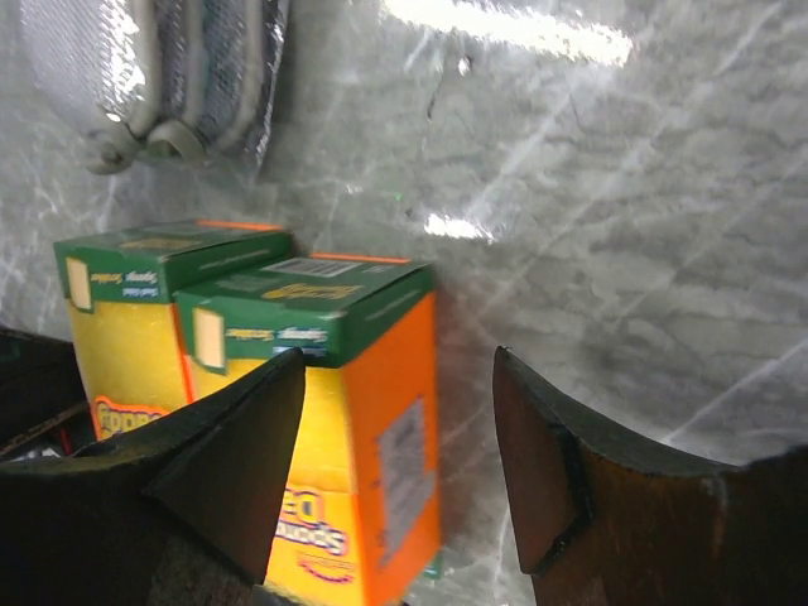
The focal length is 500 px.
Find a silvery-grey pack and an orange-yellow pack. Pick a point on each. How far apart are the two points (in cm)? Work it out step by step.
Silvery-grey pack: pixel (160, 78), depth ≈ 17.5 cm
Orange-yellow pack: pixel (357, 535), depth ≈ 16.4 cm
Gap across the image ≈ 17.3 cm
Depth gap = 17.5 − 16.4 = 1.1 cm
Straight-line distance = √(gap across the image² + depth gap²) = √(17.3² + 1.1²) = 17.3 cm
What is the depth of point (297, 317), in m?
0.15
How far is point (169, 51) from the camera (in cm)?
17.6
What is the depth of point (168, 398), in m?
0.19
